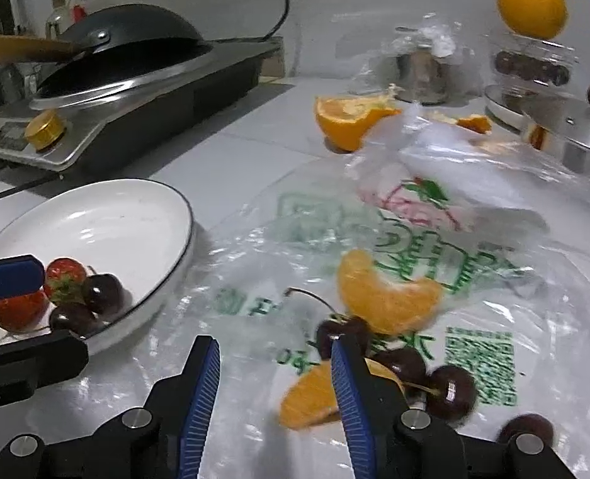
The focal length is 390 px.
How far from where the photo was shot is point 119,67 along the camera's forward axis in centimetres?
43.2

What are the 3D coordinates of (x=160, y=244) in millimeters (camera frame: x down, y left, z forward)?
(3, 96, 266)

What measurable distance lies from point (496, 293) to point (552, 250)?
0.046 meters

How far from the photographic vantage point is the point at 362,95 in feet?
1.821

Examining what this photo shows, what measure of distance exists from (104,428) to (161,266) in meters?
0.186

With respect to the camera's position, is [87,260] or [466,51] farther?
[466,51]

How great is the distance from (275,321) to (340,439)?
79 mm

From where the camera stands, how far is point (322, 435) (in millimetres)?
163

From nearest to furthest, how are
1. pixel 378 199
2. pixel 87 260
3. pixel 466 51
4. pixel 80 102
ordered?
pixel 378 199, pixel 87 260, pixel 80 102, pixel 466 51

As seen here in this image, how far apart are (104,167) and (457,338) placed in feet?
1.139

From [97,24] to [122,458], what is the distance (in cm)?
58.5

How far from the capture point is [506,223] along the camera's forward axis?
20.5cm

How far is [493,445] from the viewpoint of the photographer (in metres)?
0.071

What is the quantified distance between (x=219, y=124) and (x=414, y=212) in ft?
1.088

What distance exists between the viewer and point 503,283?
0.223m

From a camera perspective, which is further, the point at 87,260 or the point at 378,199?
the point at 87,260

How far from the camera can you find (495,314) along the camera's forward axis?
21.1 cm

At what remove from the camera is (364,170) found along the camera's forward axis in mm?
213

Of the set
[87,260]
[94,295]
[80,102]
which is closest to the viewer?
[94,295]

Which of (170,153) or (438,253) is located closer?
(438,253)

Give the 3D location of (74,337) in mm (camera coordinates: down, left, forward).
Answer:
(33, 74, 113)

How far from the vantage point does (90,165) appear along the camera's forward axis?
331mm

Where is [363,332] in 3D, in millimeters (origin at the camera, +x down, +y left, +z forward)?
(45, -34, 186)
